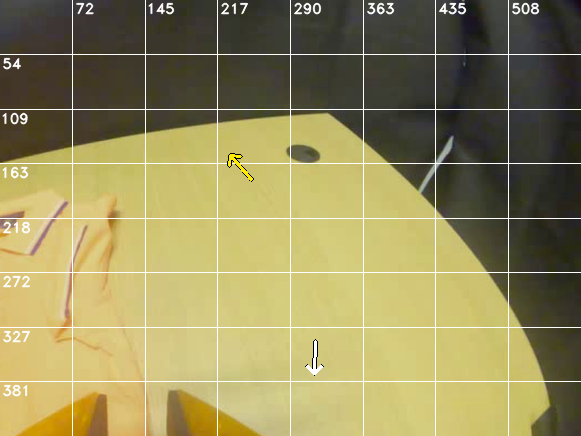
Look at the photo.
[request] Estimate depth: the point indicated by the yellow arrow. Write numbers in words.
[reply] twenty-two inches
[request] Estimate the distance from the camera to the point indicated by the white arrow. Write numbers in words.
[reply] eleven inches
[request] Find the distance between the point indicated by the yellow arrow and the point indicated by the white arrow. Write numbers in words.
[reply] sixteen inches
